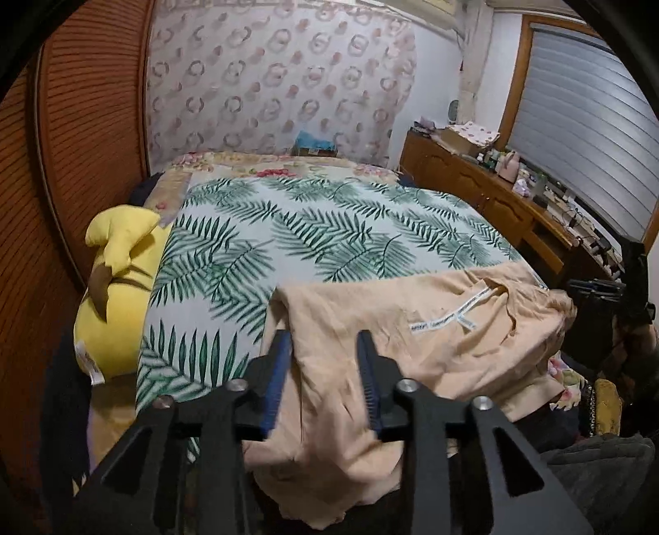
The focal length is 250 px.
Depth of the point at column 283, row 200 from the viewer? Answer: 16.4 inches
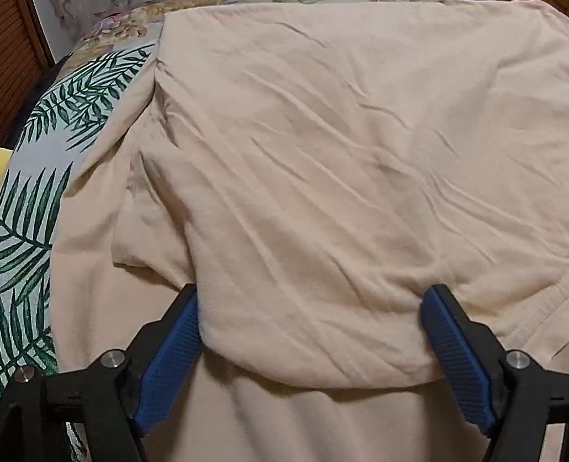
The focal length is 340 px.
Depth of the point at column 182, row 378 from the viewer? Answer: 3.6 inches
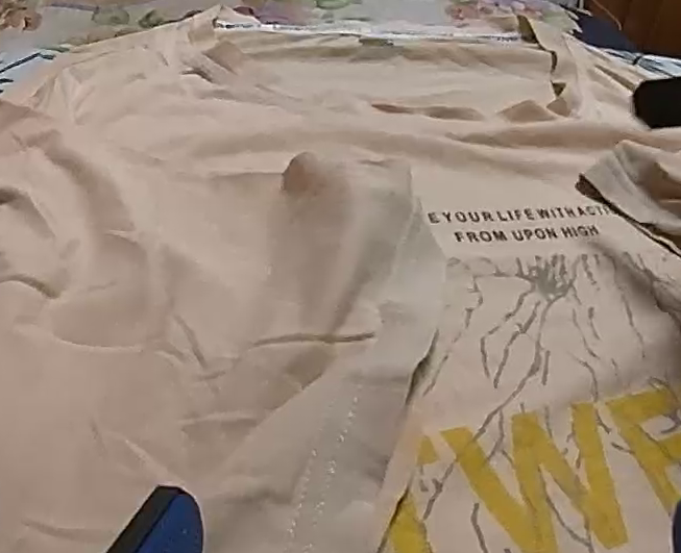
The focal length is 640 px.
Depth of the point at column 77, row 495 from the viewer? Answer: 5.5 inches
